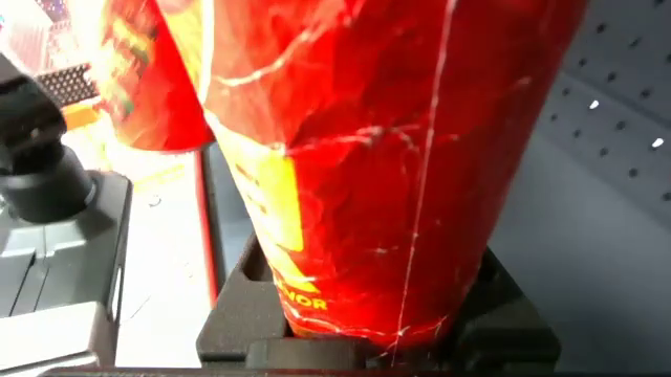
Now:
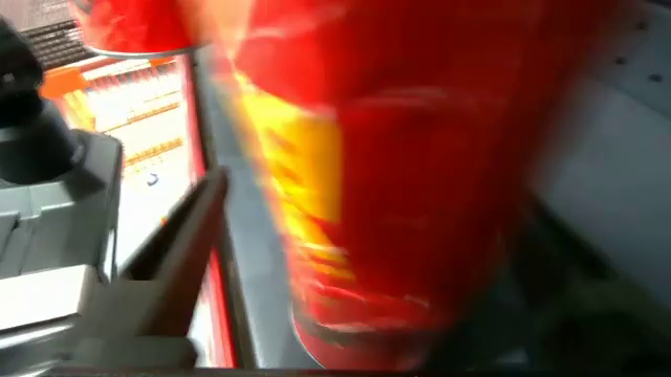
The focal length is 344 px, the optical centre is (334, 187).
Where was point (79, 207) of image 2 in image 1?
[90, 246]
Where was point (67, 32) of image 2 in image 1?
[82, 74]
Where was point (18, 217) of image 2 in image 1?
[34, 255]
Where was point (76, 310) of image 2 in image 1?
[87, 346]
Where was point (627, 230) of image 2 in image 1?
[572, 292]
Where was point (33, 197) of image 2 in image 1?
[48, 236]
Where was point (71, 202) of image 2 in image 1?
[84, 241]
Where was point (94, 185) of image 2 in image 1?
[105, 224]
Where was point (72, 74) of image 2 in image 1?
[86, 110]
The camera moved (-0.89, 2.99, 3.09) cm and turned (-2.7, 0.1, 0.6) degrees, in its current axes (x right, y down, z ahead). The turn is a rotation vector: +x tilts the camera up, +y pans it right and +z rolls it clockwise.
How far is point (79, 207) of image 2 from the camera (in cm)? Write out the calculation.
Match in image 1: (90, 246)
Lens distortion: small
Corrected for the turn = (90, 246) rotated by (2.7, -0.1, -0.6) degrees = (91, 232)
Shift in y = 232 − 207 = 25 px
Pixels from centre = 232 − 187 = 45 px
Depth = (focal length × move down − pixels from centre × move ahead) / shift = (344 × 2.99 − 45 × 3.09) / 25 = (1028.56 − 139.05) / 25 = 889.51 / 25 = 35.6 cm
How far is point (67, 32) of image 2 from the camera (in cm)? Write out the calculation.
Match in image 1: (82, 74)
Lens distortion: small
Corrected for the turn = (82, 74) rotated by (2.7, -0.1, -0.6) degrees = (76, 58)
Shift in y = 58 − 32 = 26 px
Pixels from centre = 58 − 187 = -129 px
Depth = (focal length × move down − pixels from centre × move ahead) / shift = (344 × 2.99 − (-129) × 3.09) / 26 = (1028.56 − (-398.61)) / 26 = 1427.17 / 26 = 54.9 cm
